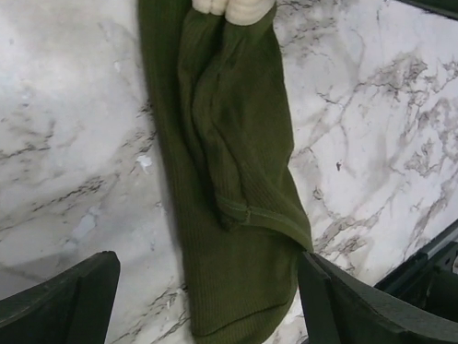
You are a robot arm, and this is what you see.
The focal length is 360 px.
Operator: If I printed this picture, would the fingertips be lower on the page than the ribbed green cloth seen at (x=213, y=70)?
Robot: Yes
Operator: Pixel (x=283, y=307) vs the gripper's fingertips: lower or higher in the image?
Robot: Lower
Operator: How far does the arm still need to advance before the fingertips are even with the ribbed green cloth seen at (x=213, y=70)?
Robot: 74 mm
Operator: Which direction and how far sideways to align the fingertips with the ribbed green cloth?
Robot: Right by 2 mm
